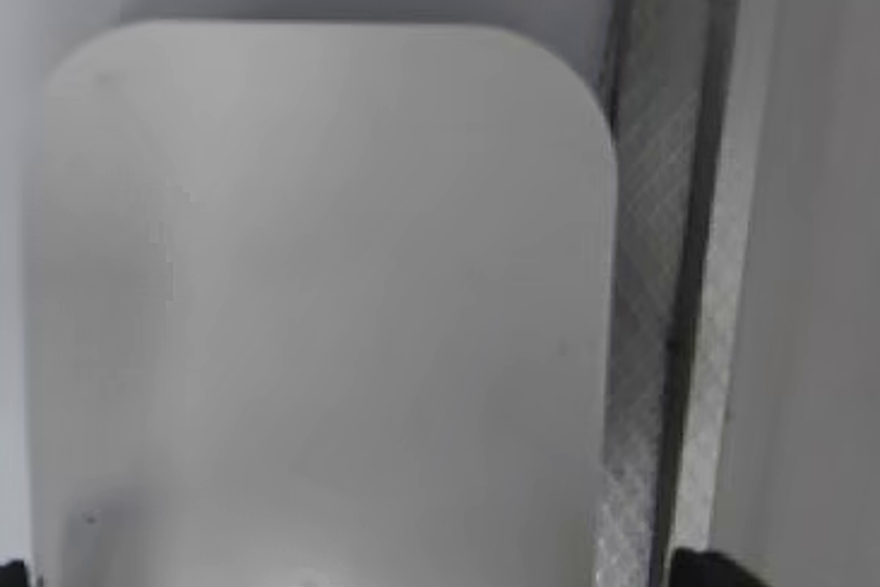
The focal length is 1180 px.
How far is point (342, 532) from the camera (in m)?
0.124
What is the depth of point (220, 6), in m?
0.149
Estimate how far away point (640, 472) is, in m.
0.162
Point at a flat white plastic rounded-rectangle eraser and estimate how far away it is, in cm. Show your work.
Position in the image: (316, 460)
Edge pixels: (32, 514), (592, 514)
Size in pixels = 592 − 32 = 560 px
Real size ≈ 6.0 cm
Depth = focal length × real size ÷ size in pixels = 1180 × 6.0 ÷ 560 = 12.6 cm
